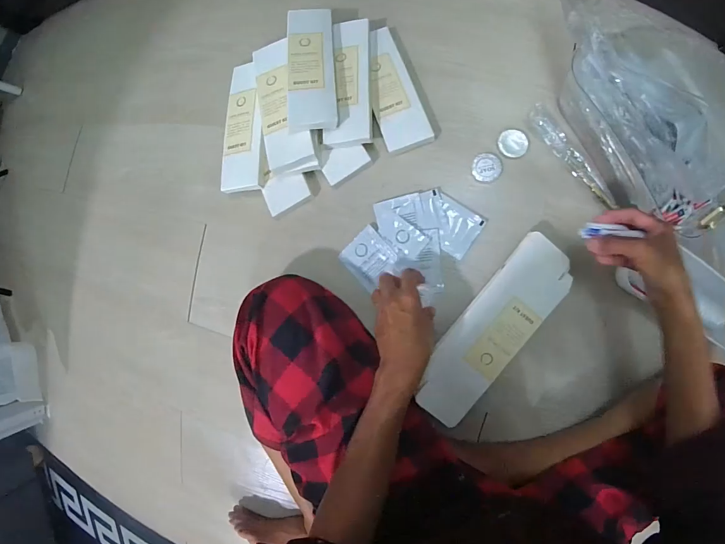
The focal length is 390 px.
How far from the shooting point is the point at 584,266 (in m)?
0.448

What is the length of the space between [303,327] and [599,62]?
45.1 centimetres

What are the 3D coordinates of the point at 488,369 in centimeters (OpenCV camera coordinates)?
(14.8, 11.7, 43.5)

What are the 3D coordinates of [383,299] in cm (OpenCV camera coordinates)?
(2.3, 3.1, 43.0)

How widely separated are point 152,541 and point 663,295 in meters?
0.974

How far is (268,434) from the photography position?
1.329 ft

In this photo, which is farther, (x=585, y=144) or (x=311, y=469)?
(x=585, y=144)

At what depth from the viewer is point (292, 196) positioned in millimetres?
496

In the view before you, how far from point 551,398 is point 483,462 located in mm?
134

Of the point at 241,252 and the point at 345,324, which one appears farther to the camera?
the point at 241,252

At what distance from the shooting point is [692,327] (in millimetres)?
242

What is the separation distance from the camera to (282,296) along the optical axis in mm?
428

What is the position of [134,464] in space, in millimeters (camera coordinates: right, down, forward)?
(-461, 343, 587)

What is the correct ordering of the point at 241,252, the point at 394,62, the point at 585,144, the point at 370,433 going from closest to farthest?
the point at 370,433, the point at 585,144, the point at 394,62, the point at 241,252

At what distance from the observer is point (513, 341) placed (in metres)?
0.430

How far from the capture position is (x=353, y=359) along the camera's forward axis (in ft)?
1.391

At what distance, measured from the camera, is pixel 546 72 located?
446mm

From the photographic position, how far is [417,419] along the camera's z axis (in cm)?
45.1

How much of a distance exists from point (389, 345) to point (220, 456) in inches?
14.52

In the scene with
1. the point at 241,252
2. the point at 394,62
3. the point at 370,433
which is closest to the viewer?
the point at 370,433

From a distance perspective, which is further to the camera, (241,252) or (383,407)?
(241,252)

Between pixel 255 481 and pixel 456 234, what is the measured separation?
0.481 m

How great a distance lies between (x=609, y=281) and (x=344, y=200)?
0.368 metres
